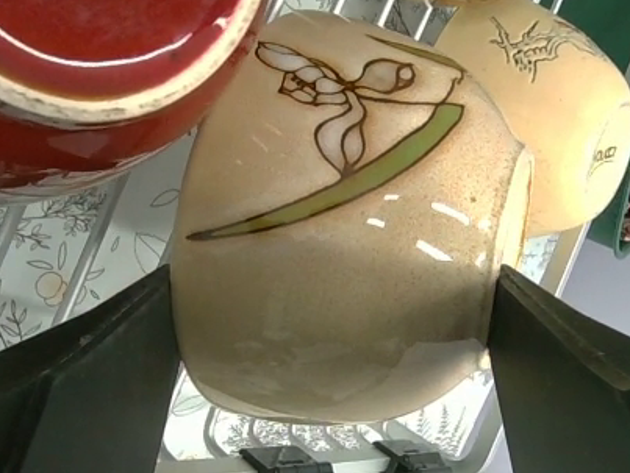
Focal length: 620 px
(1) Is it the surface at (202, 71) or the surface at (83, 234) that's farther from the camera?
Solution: the surface at (83, 234)
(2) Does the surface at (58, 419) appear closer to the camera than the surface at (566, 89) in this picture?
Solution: Yes.
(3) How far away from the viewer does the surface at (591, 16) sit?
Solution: Approximately 12.8 inches.
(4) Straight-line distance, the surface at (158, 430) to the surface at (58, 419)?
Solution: Straight line: 1.8 inches.
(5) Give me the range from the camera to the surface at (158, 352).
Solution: I'd estimate 4.9 inches.
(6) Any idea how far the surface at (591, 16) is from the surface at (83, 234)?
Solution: ~11.2 inches
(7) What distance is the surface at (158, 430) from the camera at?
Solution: Roughly 5.0 inches from the viewpoint.
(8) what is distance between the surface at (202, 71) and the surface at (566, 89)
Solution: 6.7 inches
